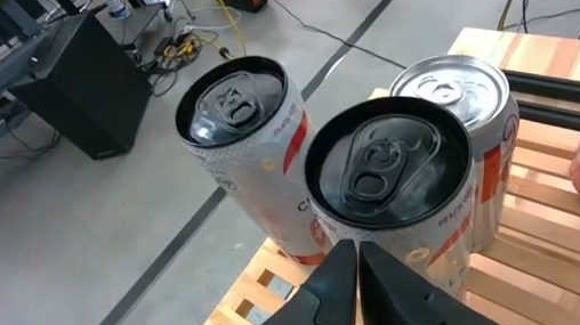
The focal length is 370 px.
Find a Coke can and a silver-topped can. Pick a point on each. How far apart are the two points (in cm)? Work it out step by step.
Coke can: at (242, 120), depth ≈ 15.2 cm
Silver-topped can: at (458, 81), depth ≈ 17.2 cm
Gap in the image plane ≈ 9.9 cm
Depth gap = 17.2 − 15.2 = 2.0 cm
Distance = √(gap in the image plane² + depth gap²) = √(9.9² + 2.0²) = 10.1 cm
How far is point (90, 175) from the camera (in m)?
2.114
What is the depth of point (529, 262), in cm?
23.5
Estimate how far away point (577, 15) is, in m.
1.760
